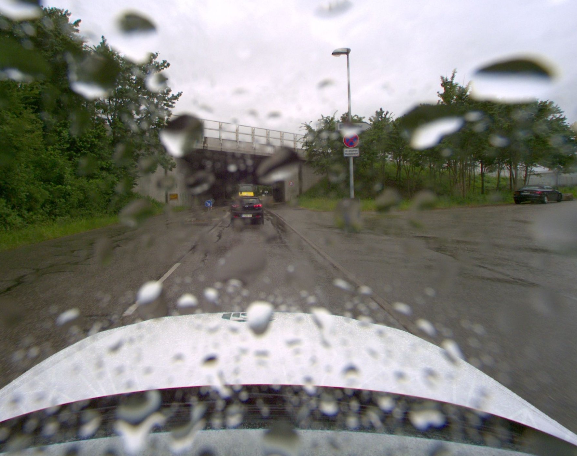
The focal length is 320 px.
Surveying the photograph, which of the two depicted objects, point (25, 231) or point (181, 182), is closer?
point (25, 231)

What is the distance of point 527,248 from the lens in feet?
28.8

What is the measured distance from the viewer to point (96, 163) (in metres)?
17.2

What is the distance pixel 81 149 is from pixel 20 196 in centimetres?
713

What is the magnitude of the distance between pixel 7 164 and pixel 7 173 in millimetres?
344

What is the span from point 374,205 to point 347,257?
60.3 feet

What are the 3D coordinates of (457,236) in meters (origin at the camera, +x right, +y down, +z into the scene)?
(5.23, 0.19, 11.07)

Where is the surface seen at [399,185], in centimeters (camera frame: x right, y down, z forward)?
(1541, -630, 4796)

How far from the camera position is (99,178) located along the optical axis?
1730cm

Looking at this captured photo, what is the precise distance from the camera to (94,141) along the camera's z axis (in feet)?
58.0

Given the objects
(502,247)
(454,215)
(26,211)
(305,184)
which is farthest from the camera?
(305,184)

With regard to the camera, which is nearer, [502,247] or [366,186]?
[502,247]

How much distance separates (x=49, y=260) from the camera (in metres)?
7.05

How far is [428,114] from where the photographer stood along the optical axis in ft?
84.0

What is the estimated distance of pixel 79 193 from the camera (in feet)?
48.4

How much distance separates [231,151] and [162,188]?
11450 millimetres

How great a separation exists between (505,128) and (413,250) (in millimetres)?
30272

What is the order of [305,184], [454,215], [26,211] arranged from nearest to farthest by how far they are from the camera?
[26,211], [454,215], [305,184]

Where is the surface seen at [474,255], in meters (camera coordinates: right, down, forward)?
(4.09, 0.56, 7.95)

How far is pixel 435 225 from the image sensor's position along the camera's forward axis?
45.8 ft

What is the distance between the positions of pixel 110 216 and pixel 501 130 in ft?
124

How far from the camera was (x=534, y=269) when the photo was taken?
6.80 meters

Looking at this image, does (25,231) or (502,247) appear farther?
(25,231)
